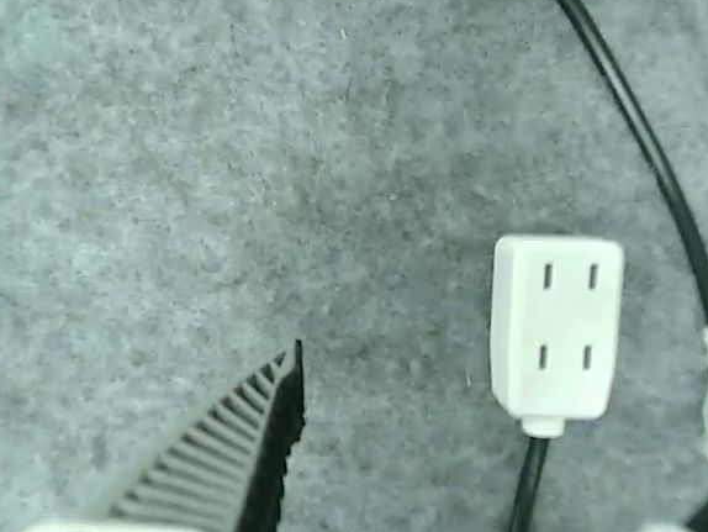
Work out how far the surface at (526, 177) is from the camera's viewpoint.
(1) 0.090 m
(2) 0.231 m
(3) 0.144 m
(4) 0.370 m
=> 3
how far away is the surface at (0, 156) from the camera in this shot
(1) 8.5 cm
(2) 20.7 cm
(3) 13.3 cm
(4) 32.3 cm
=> 3
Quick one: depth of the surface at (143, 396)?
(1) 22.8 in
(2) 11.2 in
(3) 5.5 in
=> 3
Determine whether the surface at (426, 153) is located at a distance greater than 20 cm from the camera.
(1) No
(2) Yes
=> 1
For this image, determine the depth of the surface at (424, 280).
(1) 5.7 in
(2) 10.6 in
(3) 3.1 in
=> 1
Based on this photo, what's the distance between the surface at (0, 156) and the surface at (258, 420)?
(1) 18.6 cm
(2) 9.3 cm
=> 2
